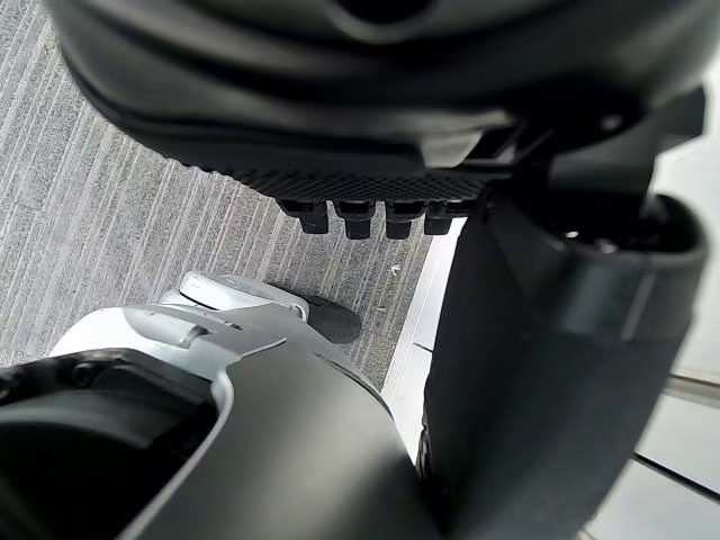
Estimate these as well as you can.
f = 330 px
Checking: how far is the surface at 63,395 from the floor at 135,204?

600 millimetres

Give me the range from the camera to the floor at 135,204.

548 millimetres

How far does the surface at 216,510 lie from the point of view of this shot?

53 millimetres

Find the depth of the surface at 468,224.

64 millimetres

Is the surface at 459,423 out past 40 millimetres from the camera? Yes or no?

yes

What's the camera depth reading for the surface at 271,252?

577 millimetres

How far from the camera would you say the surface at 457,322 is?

67 millimetres

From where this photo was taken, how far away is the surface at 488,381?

56 millimetres

